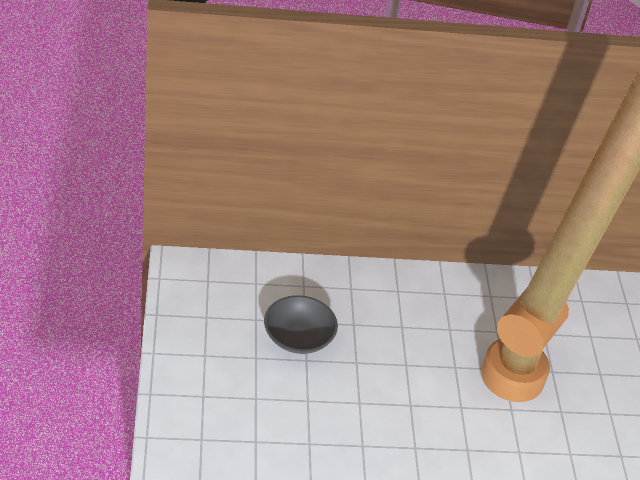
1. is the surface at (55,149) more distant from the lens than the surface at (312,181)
Yes.
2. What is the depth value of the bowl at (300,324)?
About 1.46 metres.
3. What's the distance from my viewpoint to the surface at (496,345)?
About 1.43 metres.
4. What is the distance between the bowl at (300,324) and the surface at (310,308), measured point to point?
About 0.02 metres.
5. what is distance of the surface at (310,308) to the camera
About 1.47 metres.
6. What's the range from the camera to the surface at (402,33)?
About 1.31 metres.
